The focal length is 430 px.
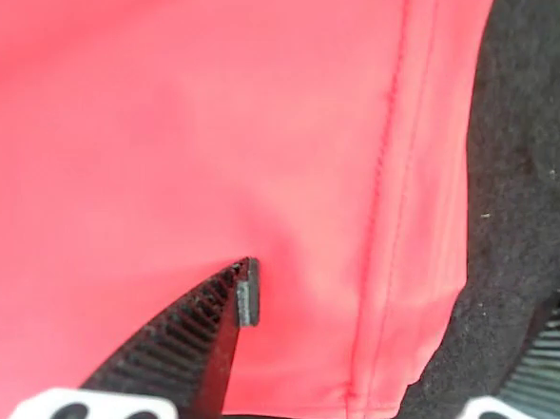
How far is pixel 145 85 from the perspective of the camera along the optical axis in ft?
0.42

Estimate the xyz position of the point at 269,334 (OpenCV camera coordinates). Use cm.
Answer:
(-0.4, 4.4, 15.4)

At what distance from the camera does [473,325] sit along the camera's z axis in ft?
0.52

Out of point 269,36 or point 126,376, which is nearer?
point 126,376

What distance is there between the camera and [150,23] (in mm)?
123

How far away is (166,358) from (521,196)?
118mm

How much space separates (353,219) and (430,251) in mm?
27

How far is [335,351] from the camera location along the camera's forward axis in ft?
0.51

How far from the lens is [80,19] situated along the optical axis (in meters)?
0.12

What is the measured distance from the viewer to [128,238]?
141 mm

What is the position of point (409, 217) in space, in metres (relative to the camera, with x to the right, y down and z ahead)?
(0.041, 0.002, 0.139)

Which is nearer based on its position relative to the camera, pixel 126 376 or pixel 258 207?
pixel 126 376

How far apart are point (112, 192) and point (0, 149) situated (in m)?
0.04

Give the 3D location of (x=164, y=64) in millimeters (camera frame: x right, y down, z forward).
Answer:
(-34, -43, 127)

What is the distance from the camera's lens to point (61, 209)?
5.45 inches

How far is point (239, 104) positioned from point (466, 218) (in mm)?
81

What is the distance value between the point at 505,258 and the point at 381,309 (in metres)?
0.04

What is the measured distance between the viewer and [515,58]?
0.417 ft

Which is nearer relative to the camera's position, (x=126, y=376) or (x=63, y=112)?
(x=126, y=376)

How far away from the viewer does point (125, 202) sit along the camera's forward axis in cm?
13.9

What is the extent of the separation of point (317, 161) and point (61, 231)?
86mm
